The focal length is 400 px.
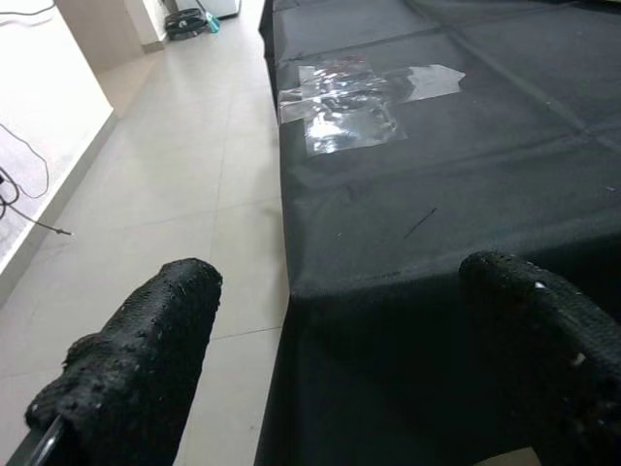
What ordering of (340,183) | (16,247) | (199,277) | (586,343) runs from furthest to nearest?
(16,247)
(340,183)
(199,277)
(586,343)

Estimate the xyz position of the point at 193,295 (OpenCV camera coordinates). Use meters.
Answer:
(-0.026, 0.013, 0.085)

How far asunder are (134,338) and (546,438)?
7.2 cm

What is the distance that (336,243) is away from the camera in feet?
0.722

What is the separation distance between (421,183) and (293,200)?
83 mm

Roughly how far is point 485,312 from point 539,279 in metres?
0.014

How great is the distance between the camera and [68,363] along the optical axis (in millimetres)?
60

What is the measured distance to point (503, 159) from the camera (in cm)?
25.0

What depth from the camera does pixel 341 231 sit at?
0.744 ft

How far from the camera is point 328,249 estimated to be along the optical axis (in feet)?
0.713

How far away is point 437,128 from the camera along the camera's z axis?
297 millimetres

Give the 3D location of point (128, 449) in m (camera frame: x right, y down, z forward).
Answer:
(-0.028, 0.032, 0.059)

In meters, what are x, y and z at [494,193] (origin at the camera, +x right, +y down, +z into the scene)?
(0.104, -0.023, 0.226)

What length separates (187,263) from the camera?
0.302ft

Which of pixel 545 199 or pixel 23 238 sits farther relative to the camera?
pixel 23 238

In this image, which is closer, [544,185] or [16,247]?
[544,185]

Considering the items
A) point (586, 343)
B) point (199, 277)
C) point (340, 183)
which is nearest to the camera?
point (586, 343)

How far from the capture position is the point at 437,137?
28.7cm

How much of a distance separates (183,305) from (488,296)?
6.5 centimetres

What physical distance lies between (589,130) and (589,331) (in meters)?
0.251

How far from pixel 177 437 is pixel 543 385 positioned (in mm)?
67

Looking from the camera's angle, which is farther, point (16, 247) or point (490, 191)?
point (16, 247)

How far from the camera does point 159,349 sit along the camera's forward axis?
0.218ft
